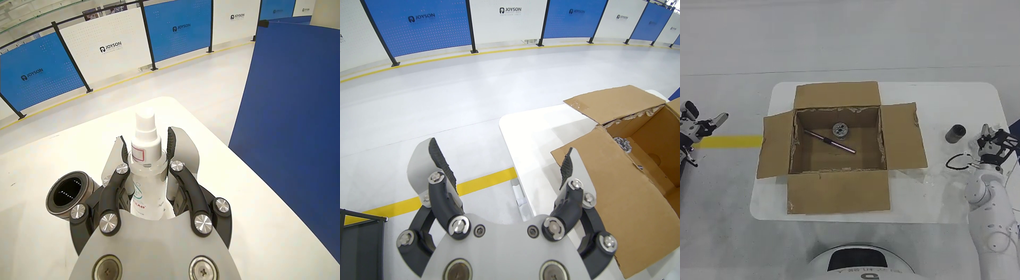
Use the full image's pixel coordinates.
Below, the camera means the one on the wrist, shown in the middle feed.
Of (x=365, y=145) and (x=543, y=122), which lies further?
(x=365, y=145)

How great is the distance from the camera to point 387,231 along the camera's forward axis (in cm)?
78.9

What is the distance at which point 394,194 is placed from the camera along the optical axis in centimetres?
92.5

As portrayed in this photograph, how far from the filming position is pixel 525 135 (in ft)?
1.43

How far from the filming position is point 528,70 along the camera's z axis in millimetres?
2035

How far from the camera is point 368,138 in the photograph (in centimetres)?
119.1

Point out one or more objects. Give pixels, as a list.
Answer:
- box [632, 170]

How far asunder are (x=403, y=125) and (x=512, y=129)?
1403 mm

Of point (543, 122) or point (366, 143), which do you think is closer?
point (543, 122)

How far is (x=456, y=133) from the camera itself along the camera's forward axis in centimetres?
127.6

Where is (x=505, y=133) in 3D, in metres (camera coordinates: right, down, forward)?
(0.001, -0.029, 0.436)

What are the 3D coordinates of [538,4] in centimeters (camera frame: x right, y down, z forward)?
(59.9, -247.0, 209.2)

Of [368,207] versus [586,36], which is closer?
[368,207]

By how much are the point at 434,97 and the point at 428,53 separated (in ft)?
4.08

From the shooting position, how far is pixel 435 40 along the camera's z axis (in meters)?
2.06

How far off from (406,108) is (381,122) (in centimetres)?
29.2

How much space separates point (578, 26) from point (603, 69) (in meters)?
1.29

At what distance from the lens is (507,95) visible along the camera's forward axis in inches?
64.69
